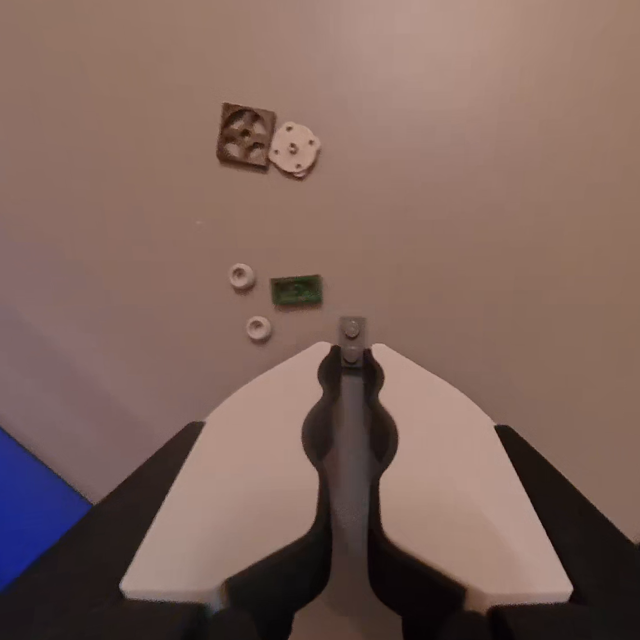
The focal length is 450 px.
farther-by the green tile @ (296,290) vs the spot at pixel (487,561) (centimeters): 9
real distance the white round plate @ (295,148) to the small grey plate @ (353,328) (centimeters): 6
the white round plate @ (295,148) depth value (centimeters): 15
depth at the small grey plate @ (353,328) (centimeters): 15
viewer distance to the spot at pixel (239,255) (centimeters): 16
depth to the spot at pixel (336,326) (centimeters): 15
